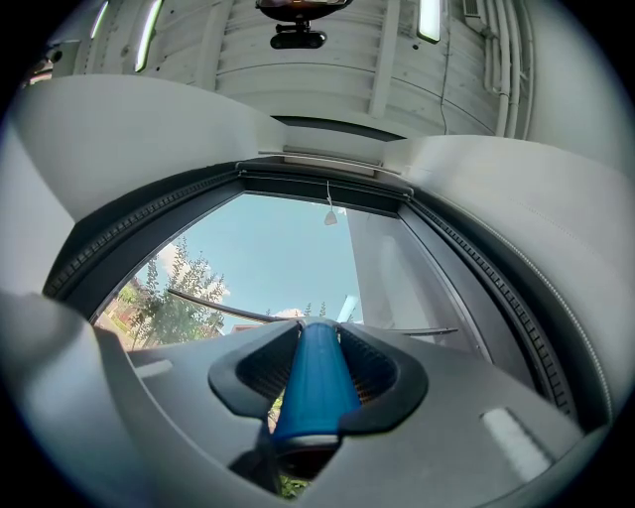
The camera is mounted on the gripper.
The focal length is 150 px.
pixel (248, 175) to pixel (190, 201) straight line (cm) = 25.7
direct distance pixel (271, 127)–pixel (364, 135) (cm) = 77.2
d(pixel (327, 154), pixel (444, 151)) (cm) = 83.6
